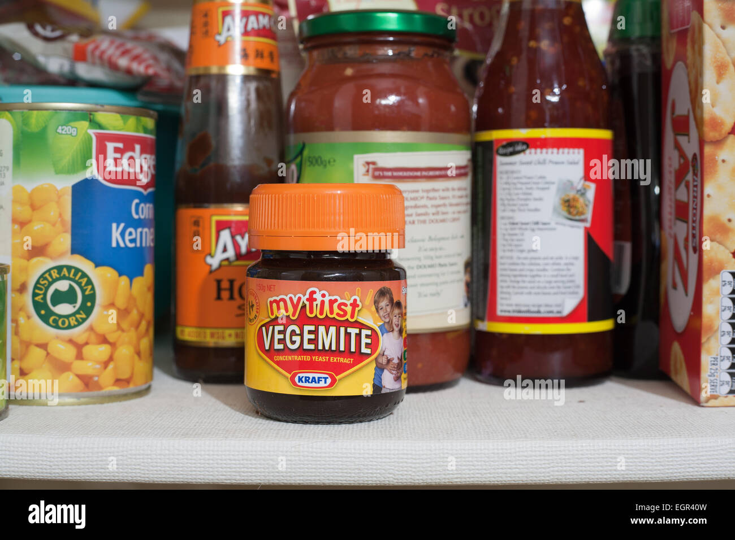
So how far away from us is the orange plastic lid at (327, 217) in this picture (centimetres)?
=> 41.5 centimetres
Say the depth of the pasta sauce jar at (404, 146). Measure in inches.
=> 18.1 inches
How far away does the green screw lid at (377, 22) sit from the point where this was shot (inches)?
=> 18.3 inches
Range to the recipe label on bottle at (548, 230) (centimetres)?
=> 47.7 centimetres
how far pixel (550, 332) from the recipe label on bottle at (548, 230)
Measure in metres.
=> 0.042 metres
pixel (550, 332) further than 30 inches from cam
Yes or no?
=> no
